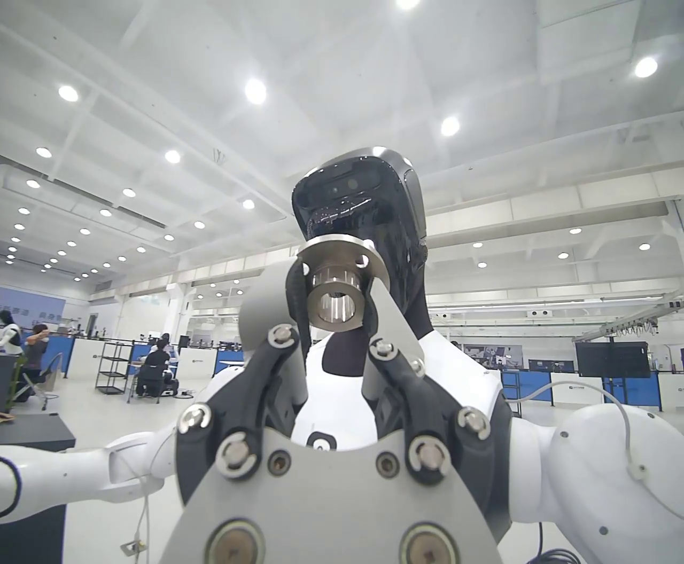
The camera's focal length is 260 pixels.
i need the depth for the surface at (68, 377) about 4.2 m
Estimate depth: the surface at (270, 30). about 3.2 m
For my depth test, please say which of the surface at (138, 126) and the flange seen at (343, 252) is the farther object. the surface at (138, 126)
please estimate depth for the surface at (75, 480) about 0.4 m
